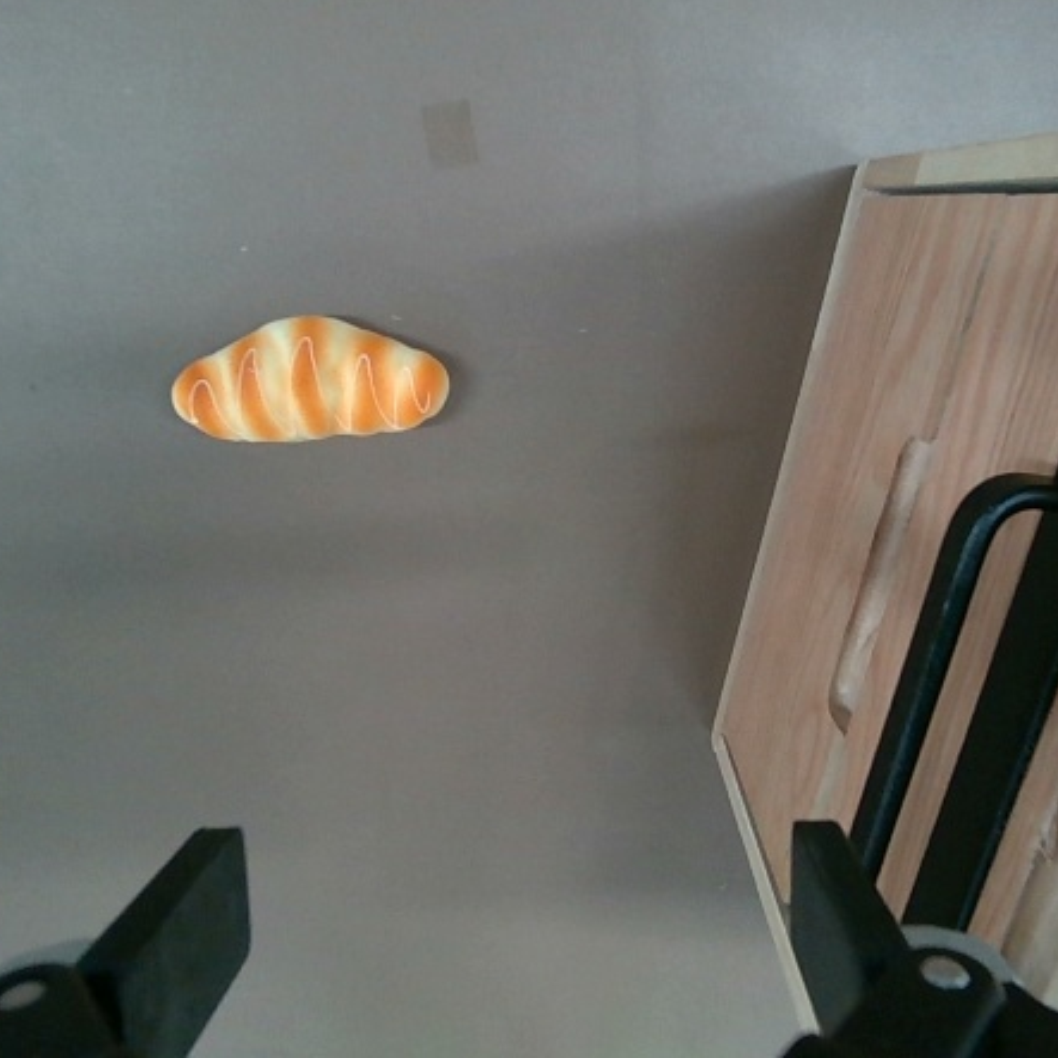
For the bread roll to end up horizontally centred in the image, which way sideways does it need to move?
right

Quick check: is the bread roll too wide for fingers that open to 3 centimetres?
yep

